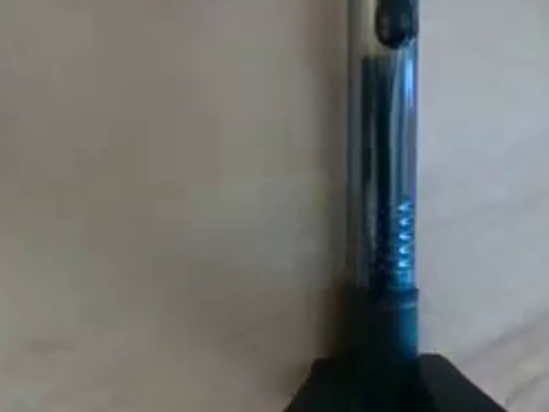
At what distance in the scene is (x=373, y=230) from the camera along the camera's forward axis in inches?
3.97

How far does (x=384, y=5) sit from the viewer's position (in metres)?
0.100

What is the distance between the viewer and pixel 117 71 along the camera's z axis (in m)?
0.094

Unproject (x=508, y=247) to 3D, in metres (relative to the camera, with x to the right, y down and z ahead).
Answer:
(0.038, 0.007, 0.116)

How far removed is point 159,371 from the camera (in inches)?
3.86

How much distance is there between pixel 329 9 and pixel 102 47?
3.2 cm

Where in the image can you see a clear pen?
(386, 197)

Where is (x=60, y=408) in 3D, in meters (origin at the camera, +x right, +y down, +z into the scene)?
(-0.028, 0.027, 0.094)

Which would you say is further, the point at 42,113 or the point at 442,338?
the point at 442,338

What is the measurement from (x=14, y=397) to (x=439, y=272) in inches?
2.55

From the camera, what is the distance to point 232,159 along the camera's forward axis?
0.100 m

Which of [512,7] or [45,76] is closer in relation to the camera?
[45,76]

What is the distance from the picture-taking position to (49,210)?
0.092 meters

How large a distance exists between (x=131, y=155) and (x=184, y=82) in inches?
0.47

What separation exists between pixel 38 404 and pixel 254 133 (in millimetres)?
46

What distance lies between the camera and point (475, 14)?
0.363 feet

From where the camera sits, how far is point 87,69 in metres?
0.093
